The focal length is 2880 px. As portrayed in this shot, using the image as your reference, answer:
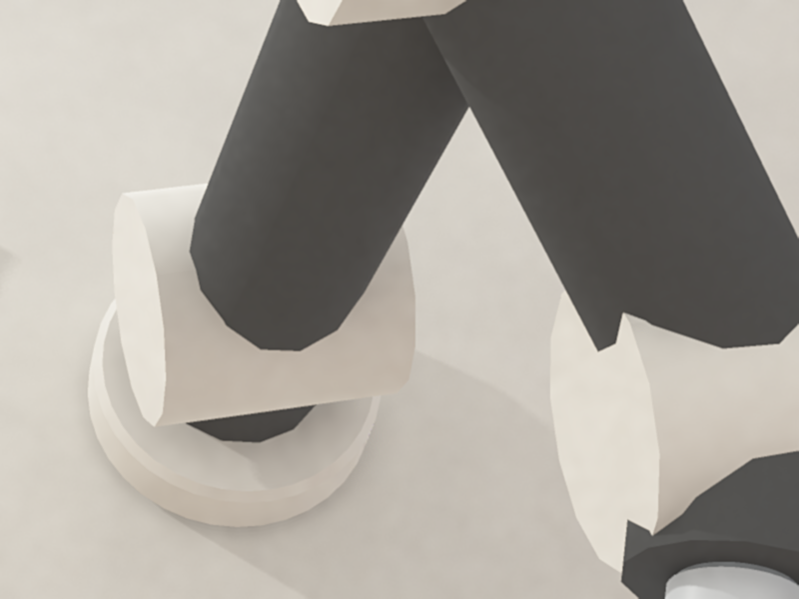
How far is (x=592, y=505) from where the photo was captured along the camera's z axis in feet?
3.382

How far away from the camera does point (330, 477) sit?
1.359m

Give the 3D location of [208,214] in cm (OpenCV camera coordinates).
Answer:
(-8.1, -3.6, 121.2)

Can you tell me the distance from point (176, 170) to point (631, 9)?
0.560m

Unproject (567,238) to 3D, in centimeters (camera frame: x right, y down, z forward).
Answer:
(5.7, -2.1, 97.0)

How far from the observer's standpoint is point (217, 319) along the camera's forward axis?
49.37 inches

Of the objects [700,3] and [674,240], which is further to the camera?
[700,3]

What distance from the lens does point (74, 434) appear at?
4.526 ft

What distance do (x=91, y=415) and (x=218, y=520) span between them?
8.1cm

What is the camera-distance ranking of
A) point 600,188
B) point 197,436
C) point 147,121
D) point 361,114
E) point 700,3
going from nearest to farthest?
point 600,188
point 361,114
point 197,436
point 147,121
point 700,3

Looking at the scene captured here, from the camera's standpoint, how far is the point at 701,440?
96.5 centimetres

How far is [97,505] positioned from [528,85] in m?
0.492

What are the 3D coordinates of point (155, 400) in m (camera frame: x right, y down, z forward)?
(-0.109, 0.045, 1.286)

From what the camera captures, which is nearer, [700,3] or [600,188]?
[600,188]

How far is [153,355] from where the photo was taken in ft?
4.190

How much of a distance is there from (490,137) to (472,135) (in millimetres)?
539

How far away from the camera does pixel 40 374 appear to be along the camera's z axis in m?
1.392

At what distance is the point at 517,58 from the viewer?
36.83 inches

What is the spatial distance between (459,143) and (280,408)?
0.816 feet

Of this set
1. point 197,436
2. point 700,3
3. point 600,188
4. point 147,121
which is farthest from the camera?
point 700,3

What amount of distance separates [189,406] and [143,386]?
4.1cm

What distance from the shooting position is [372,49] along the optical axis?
3.289 ft
